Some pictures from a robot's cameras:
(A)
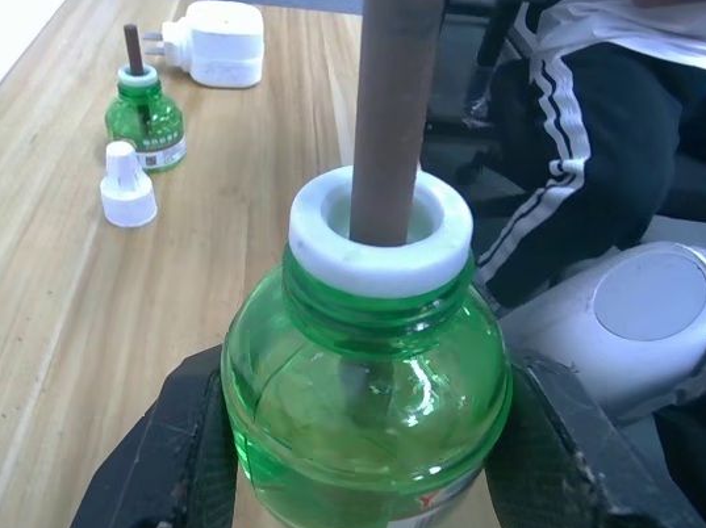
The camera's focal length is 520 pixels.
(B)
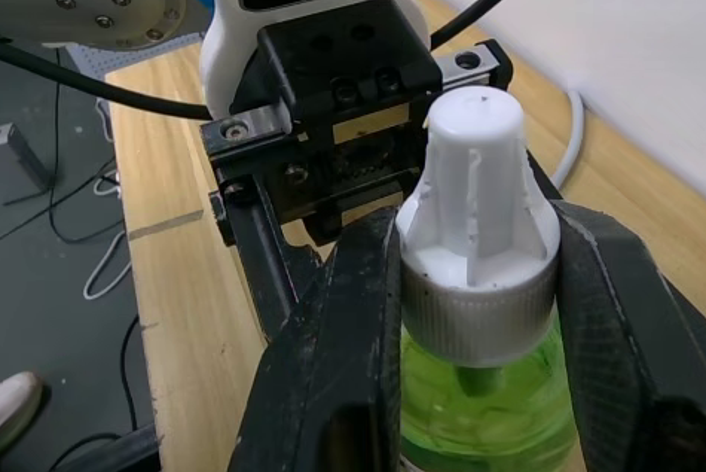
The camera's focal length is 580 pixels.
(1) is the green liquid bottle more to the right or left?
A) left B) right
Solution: B
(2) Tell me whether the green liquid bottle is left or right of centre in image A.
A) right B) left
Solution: B
